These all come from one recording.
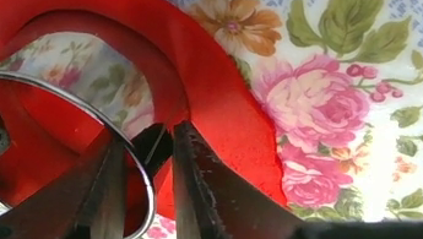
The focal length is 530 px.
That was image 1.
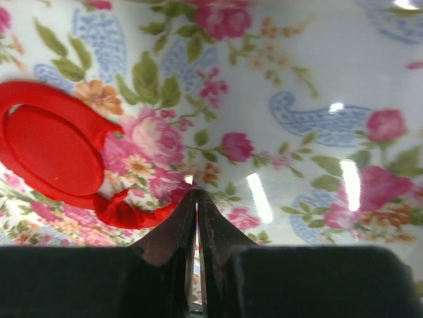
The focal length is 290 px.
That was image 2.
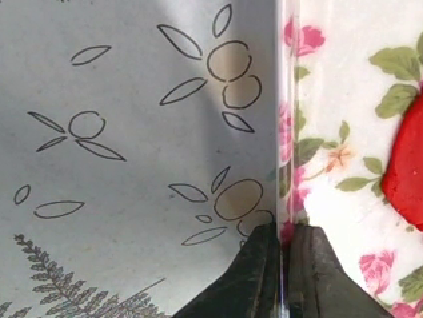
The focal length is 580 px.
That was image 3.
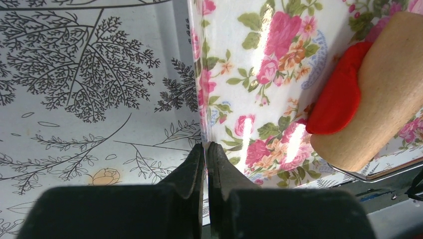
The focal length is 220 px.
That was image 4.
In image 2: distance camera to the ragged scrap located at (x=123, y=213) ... 0.177 m.
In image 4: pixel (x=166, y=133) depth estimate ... 0.140 m.
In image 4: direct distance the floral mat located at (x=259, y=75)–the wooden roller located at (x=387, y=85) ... 0.070 m.
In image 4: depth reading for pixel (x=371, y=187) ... 0.310 m.
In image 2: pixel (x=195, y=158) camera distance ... 0.135 m.
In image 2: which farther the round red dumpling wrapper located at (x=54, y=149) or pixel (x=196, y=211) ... The round red dumpling wrapper located at (x=54, y=149).
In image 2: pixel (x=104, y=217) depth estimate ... 0.181 m.
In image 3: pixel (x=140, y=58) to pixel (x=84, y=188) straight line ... 0.032 m.
